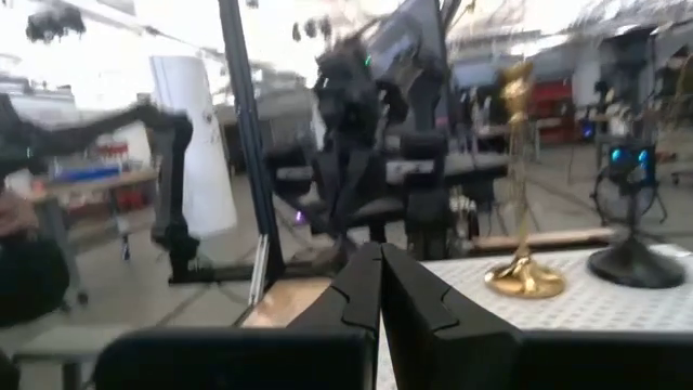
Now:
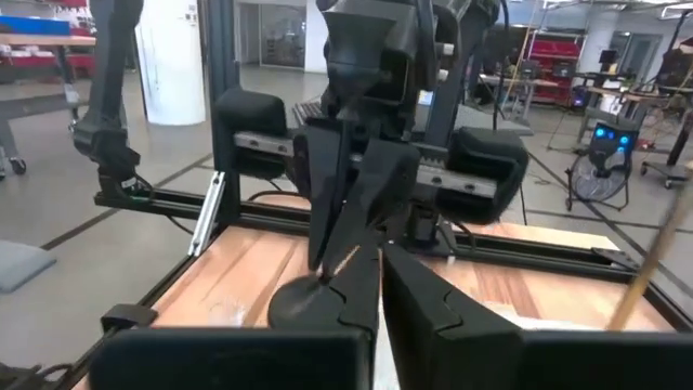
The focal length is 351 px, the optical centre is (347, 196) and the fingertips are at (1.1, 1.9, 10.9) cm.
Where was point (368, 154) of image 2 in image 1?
[351, 162]
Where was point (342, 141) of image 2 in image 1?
[336, 160]
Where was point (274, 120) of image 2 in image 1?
[299, 159]
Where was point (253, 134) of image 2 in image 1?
[287, 168]
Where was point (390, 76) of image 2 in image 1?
[354, 117]
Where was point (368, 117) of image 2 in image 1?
[348, 141]
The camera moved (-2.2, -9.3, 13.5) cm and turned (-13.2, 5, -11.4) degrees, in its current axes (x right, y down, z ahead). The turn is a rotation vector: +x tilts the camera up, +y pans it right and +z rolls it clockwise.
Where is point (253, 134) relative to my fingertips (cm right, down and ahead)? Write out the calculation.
Same point in image 1: (287, 168)
Lens distortion: small
With the camera's turn undone = (287, 168) rotated by (13.2, -5, 11.4) degrees = (267, 67)
Parallax in y = 67 - 134 = -67 px
Pixels from centre = 67 - 196 = -129 px
Depth = (focal length * move down - pixels from centre * move ahead) / parallax = (351 * (-9.3) - (-129) * 13.5) / (-67) = (-3264.3 - (-1741.5)) / (-67) = -1522.8 / (-67) = 22.7 cm
Right of the camera = (x - centre x) * depth / focal length = (253 - 347) * 22.7 / 351 = -6.1 cm
Down from the camera = (y - centre y) * depth / focal length = (134 - 196) * 22.7 / 351 = -4.0 cm
Offset = (right, down, depth) - fingertips = (-6.1, -4.0, 22.7) - (1.1, 1.9, 10.9) = (-7.2, -5.9, 11.8) cm
Would closing now pinch that exact spot? no
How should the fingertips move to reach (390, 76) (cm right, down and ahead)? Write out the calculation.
Same point in image 1: (354, 117)
Lens distortion: small
With the camera's turn undone = (354, 117) rotated by (13.2, -5, 11.4) degrees = (348, 26)
Parallax in y = 26 - 76 = -50 px
Pixels from centre = 26 - 196 = -170 px
Depth = (focal length * move down - pixels from centre * move ahead) / parallax = (351 * (-9.3) - (-170) * 13.5) / (-50) = (-3264.3 - (-2295)) / (-50) = -969.3 / (-50) = 19.4 cm
Right of the camera = (x - centre x) * depth / focal length = (390 - 347) * 19.4 / 351 = 2.4 cm
Down from the camera = (y - centre y) * depth / focal length = (76 - 196) * 19.4 / 351 = -6.6 cm
Offset = (right, down, depth) - fingertips = (2.4, -6.6, 19.4) - (1.1, 1.9, 10.9) = (1.3, -8.5, 8.5) cm
Would closing now pinch that exact spot? no
